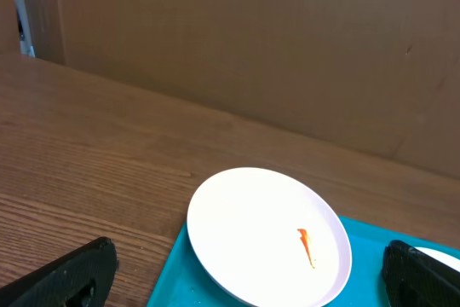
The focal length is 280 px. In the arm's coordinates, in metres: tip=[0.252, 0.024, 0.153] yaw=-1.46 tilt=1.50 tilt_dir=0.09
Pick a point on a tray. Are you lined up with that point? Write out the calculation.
Tray: at (186, 288)
Where the gripper would land if lowered vertically: below the image
Error right in the image ≈ -0.012 m
Error up in the image ≈ 0.087 m
Image right, in the arm's axes = (cos(yaw), sin(yaw)) = (cos(-1.46), sin(-1.46)) = (0.111, -0.994)
Image up, in the arm's axes = (-sin(yaw), cos(yaw)) = (0.994, 0.111)
Move = error right · image right + error up · image up = -0.012 · (0.111, -0.994) + 0.087 · (0.994, 0.111) = (0.085, 0.022) m
Target = tip + move = (0.252, 0.024) + (0.085, 0.022) = (0.337, 0.046) m
Distance to move = √(0.085² + 0.022²) = 0.088 m
Lined up (within 0.02 m)? 0.088 ≥ 0.02, so no
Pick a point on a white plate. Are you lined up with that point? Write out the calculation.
White plate: at (251, 208)
Where the gripper would land if lowered vertically: below the image
Error right in the image ≈ 0.046 m
Error up in the image ≈ 0.202 m
Image right, in the arm's axes = (cos(yaw), sin(yaw)) = (cos(-1.46), sin(-1.46)) = (0.111, -0.994)
Image up, in the arm's axes = (-sin(yaw), cos(yaw)) = (0.994, 0.111)
Move = error right · image right + error up · image up = 0.046 · (0.111, -0.994) + 0.202 · (0.994, 0.111) = (0.206, -0.023) m
Target = tip + move = (0.252, 0.024) + (0.206, -0.023) = (0.458, 0.001) m
Distance to move = √(0.206² + (-0.023)²) = 0.207 m
Lined up (within 0.02 m)? 0.207 ≥ 0.02, so no
